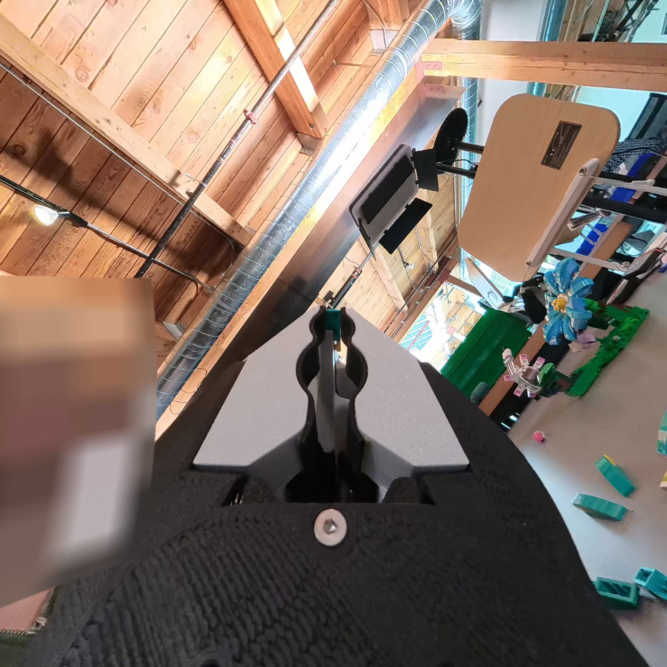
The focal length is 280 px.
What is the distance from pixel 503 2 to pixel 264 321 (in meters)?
4.25

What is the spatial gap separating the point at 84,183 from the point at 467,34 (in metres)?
3.58

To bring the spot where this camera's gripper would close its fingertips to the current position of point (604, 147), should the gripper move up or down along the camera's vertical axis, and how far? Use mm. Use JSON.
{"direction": "up", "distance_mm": 290}

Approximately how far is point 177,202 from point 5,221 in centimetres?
106.3

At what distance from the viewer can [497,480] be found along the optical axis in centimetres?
6.1

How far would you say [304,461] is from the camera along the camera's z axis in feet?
0.24

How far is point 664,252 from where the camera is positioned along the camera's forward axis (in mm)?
433

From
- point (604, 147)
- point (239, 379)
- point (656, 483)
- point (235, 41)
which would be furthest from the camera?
point (235, 41)

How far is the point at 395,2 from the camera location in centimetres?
244.7

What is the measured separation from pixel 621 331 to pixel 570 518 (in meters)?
0.27

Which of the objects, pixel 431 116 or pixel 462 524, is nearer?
pixel 462 524

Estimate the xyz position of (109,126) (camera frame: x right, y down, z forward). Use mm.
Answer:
(-1284, -1186, 1607)

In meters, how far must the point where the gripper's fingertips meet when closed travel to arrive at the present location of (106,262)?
2.85

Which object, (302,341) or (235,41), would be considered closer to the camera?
(302,341)

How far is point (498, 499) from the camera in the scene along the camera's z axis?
58mm

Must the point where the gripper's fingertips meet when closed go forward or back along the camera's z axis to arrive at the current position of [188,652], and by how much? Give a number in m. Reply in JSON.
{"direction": "back", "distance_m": 0.116}

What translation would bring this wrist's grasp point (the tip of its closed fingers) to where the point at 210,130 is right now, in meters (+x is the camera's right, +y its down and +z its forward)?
(-1.001, -1.641, 2.122)

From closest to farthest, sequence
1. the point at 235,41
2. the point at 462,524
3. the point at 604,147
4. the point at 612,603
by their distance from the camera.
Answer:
the point at 462,524 < the point at 612,603 < the point at 604,147 < the point at 235,41

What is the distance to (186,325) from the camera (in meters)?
2.93

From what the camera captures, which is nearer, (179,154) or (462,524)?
(462,524)

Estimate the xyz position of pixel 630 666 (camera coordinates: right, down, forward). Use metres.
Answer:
(0.041, 0.046, 0.039)

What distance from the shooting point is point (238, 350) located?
2.83m

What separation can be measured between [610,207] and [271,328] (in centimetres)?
246.4

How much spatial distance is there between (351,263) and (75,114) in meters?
3.50

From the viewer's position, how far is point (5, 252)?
6.006 feet

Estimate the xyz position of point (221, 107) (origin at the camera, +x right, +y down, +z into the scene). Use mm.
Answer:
(-902, -1814, 2246)

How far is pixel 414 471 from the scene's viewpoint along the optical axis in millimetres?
63
